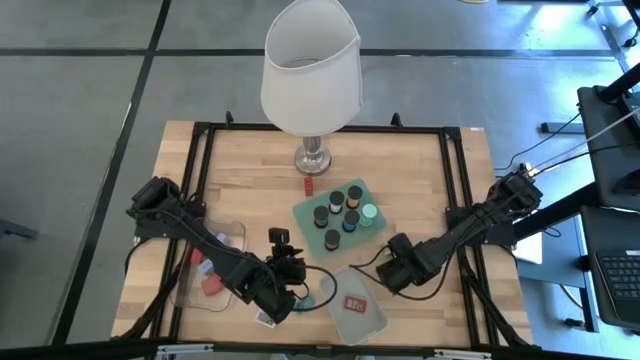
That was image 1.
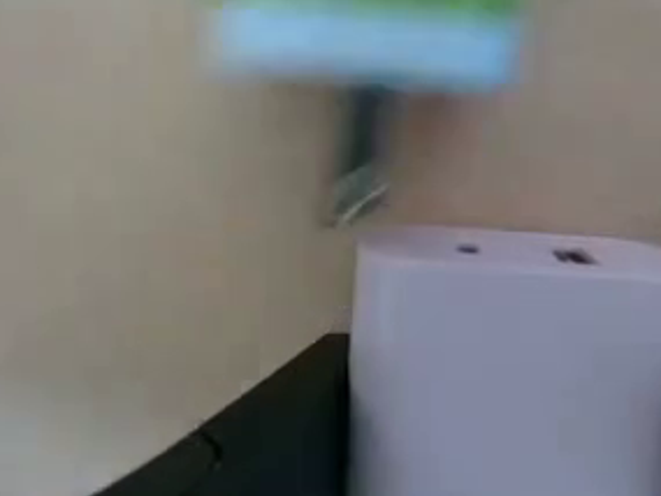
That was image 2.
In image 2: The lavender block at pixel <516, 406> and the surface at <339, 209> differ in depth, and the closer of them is the lavender block at pixel <516, 406>.
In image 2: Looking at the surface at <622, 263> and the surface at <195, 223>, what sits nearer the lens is the surface at <622, 263>.
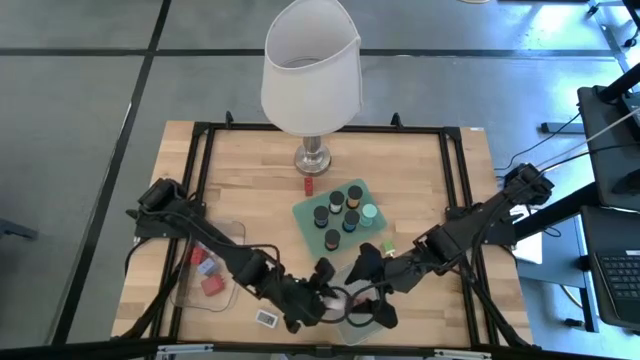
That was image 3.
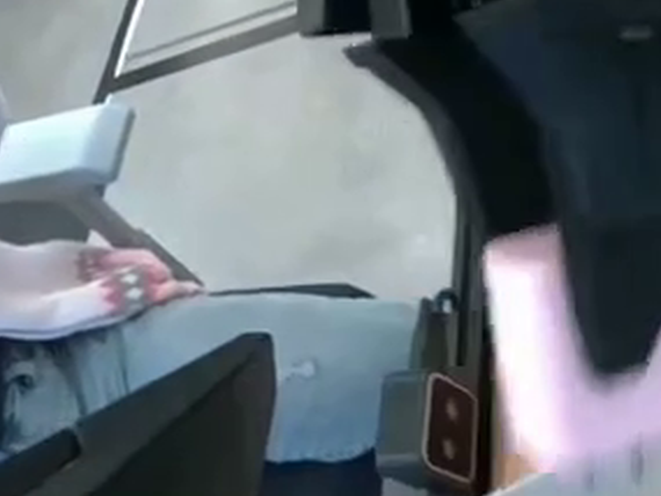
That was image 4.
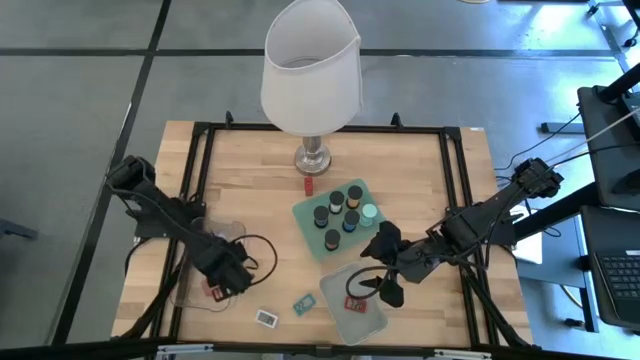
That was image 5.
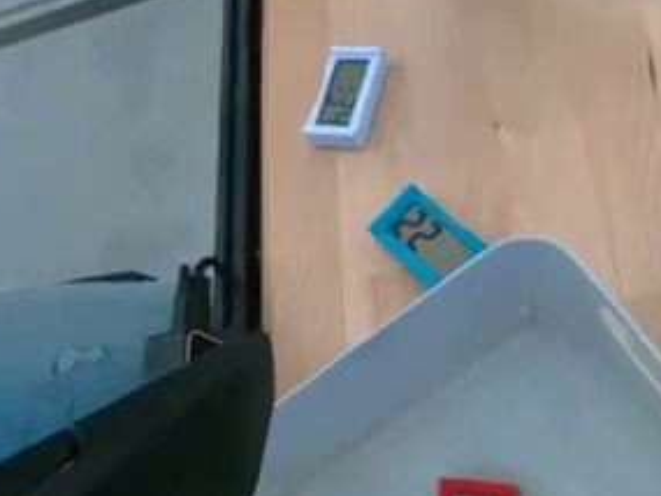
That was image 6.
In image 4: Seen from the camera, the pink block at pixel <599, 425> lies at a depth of 0.15 meters.
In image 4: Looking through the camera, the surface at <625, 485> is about 0.30 meters away.
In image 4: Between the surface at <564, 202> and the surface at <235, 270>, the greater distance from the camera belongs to the surface at <235, 270>.
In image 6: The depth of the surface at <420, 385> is 0.35 meters.
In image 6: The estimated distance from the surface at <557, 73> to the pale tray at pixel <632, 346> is 0.19 meters.
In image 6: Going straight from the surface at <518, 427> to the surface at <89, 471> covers 0.30 meters.
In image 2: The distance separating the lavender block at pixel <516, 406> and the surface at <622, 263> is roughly 0.02 meters.
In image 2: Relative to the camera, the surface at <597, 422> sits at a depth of 0.08 meters.
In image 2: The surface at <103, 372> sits 0.12 meters from the camera.
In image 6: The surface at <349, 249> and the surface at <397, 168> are 0.05 meters apart.
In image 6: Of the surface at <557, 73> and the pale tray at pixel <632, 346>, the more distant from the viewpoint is the surface at <557, 73>.
